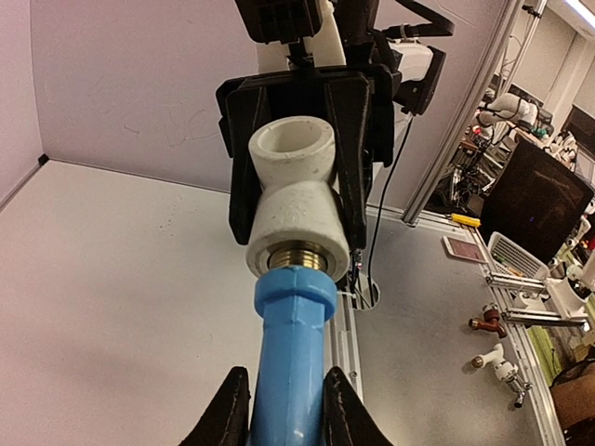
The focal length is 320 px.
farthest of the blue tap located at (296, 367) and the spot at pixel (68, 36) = the spot at pixel (68, 36)
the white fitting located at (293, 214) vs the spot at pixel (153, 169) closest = the white fitting located at (293, 214)
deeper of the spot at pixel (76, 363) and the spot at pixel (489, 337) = the spot at pixel (489, 337)
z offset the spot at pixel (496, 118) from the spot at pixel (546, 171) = 59.1 centimetres
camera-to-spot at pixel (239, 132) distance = 13.9 centimetres
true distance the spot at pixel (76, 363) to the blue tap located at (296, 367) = 47.2 centimetres
